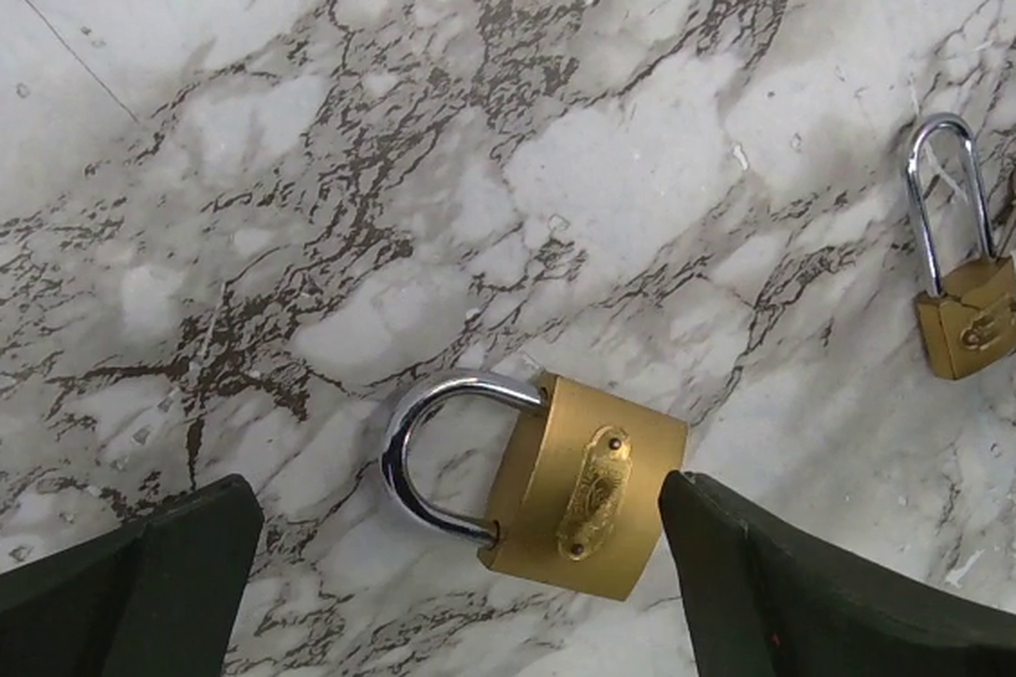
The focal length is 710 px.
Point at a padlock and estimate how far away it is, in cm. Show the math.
Pixel: (570, 523)
Endpoints: (497, 569), (555, 374)
Size in pixels = √((555 - 497)² + (569 - 374)²) = 203 px
Actual size ≈ 4.7 cm
Depth = focal length × actual size / size in pixels = 710 × 4.7 / 203 = 16.4 cm
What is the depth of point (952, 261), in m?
0.206
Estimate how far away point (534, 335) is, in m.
0.168
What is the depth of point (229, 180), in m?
0.140
